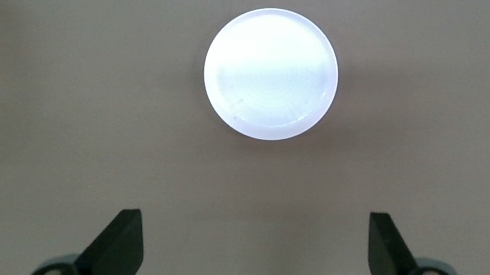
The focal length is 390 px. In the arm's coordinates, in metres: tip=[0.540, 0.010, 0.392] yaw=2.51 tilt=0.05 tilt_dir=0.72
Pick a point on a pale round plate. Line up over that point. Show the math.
Pale round plate: pixel (272, 64)
Where the gripper would land: (277, 76)
Gap right in the image ≈ -0.006 m
Gap up in the image ≈ 0.018 m
Image right, in the arm's axes = (cos(yaw), sin(yaw)) = (cos(2.51), sin(2.51)) = (-0.807, 0.590)
Image up, in the arm's axes = (-sin(yaw), cos(yaw)) = (-0.590, -0.807)
Move = gap right × image right + gap up × image up = -0.006 × (-0.807, 0.590) + 0.018 × (-0.590, -0.807) = (-0.006, -0.018) m
New position = tip + move = (0.540, 0.010) + (-0.006, -0.018) = (0.534, -0.008) m
Length of the move = √((-0.006)² + (-0.018)²) = 0.019 m
Lined up before the move (within 0.02 m)? 0.019 < 0.02, so yes
